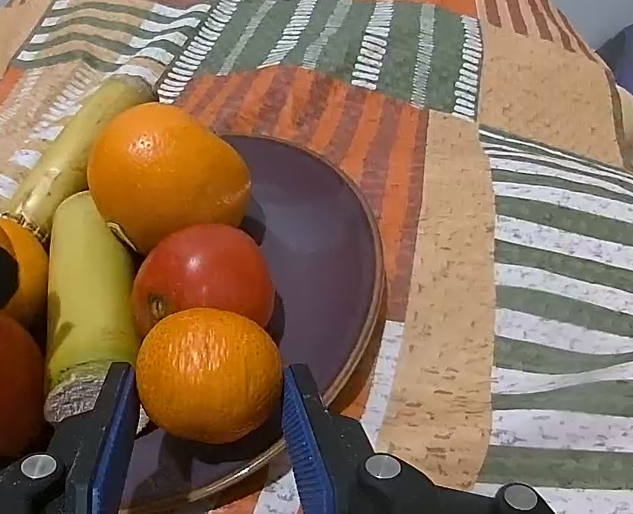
nearer item, the spot at (309, 310) vs the spot at (377, 60): The spot at (309, 310).
the spot at (172, 145) camera depth: 15.8cm.
measured distance the spot at (123, 54) to the spot at (172, 145): 25.5cm.
less depth (the spot at (446, 169) vs the spot at (123, 54)): The spot at (446, 169).
